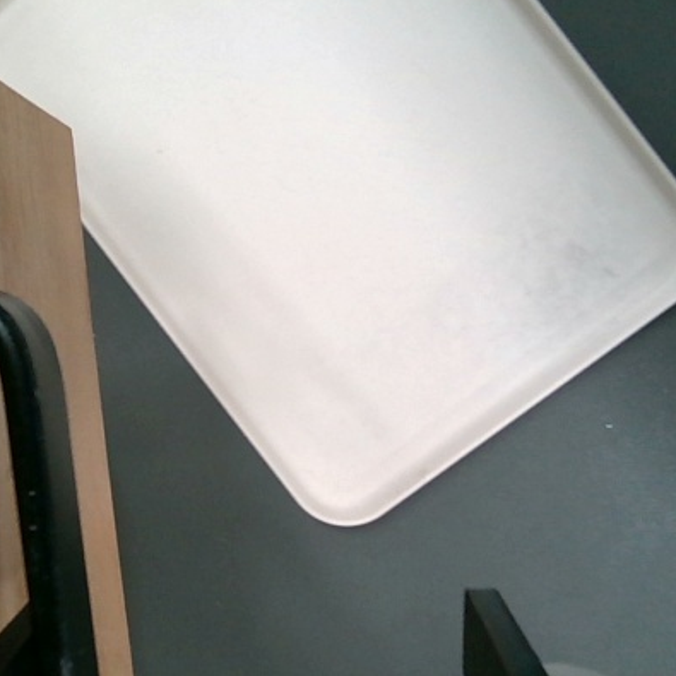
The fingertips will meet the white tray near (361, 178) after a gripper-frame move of 4.1 cm to the right, 13.6 cm up and 23.8 cm forward.
